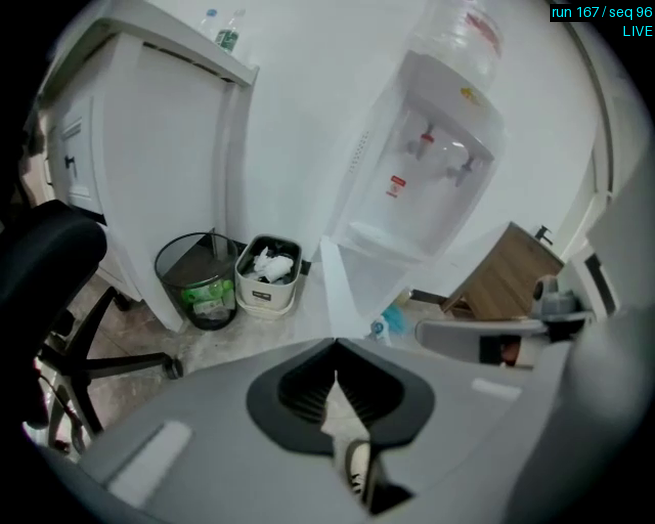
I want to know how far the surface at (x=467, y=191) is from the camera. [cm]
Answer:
26.7cm
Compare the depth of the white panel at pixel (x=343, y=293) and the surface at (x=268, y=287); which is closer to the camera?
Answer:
The white panel at pixel (x=343, y=293)
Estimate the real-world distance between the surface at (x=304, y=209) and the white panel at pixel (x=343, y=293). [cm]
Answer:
44.1cm
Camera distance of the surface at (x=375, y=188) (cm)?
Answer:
30.0cm
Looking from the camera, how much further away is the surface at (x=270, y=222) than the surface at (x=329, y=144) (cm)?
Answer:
17.5cm
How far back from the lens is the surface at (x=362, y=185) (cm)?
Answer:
27.9cm
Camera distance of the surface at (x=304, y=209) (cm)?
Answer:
57.7cm
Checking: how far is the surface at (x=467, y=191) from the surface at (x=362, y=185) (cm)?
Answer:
25.0cm
